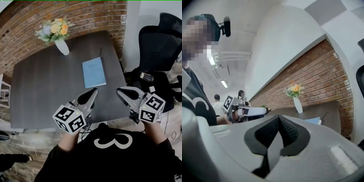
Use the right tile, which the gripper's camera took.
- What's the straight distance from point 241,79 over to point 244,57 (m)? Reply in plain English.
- A straight line from point 241,79 to point 244,57 would be 2.47 metres long.
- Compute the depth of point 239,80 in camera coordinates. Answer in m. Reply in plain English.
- Looking through the camera, point 239,80 is about 3.83 metres away.
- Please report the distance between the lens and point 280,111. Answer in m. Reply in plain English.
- In camera coordinates, point 280,111 has a depth of 1.02 metres.
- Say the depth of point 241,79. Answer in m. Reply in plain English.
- The distance between the lens and point 241,79 is 3.82 metres.
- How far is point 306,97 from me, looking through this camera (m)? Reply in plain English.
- The camera sees point 306,97 at a depth of 0.68 metres.
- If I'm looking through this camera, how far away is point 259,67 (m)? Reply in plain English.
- The distance from the camera to point 259,67 is 1.39 metres.
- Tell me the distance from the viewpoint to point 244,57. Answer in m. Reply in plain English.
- The camera is separated from point 244,57 by 1.76 metres.
